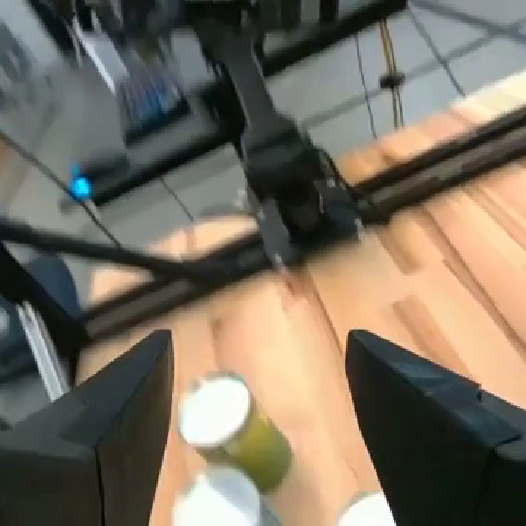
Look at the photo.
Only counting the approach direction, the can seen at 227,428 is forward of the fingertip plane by 19.8 cm.
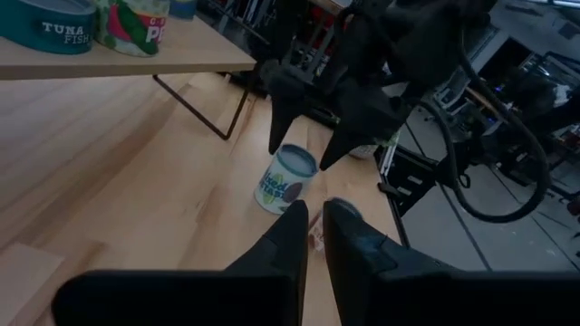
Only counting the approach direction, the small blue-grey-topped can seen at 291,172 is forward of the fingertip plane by 26.2 cm.
